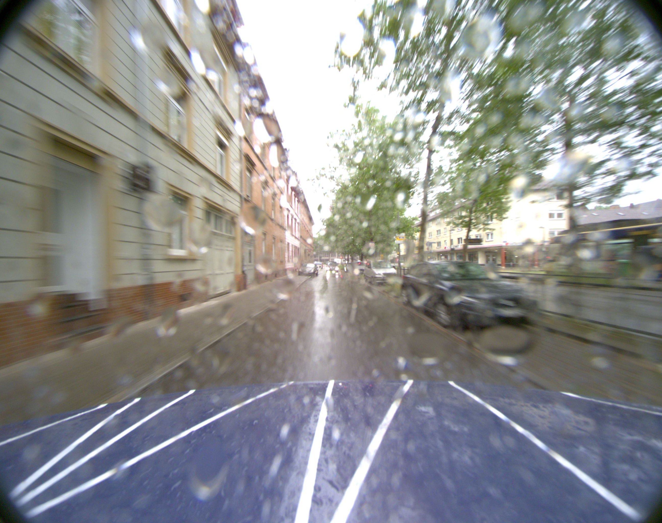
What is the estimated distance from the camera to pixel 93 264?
460 cm

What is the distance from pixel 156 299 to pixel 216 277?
3638mm

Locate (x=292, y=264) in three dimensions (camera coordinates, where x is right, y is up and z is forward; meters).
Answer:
(-4.71, -0.08, 27.17)

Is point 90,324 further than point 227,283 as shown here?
No

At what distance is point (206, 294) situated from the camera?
26.7ft

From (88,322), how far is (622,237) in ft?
69.4

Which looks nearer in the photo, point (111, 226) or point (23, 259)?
point (23, 259)

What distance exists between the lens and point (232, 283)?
11008mm

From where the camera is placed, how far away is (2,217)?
315 centimetres

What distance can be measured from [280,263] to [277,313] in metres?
13.4

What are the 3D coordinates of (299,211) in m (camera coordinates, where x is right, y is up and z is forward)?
(-4.91, 8.00, 35.35)

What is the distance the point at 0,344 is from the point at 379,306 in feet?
27.0

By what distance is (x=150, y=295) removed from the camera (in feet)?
18.4

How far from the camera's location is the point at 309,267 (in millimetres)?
26091

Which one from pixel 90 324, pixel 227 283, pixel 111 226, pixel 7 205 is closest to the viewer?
pixel 7 205

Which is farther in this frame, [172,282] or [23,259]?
[172,282]

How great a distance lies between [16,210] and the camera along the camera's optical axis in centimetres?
330

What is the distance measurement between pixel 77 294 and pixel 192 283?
9.28 ft

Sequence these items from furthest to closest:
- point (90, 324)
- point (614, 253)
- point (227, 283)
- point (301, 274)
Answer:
point (301, 274)
point (614, 253)
point (227, 283)
point (90, 324)

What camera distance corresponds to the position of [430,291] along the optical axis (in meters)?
5.54

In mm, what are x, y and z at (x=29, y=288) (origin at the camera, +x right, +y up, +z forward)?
(-4449, -358, 3414)

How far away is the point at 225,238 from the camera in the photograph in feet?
33.3

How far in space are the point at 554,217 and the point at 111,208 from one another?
5166cm
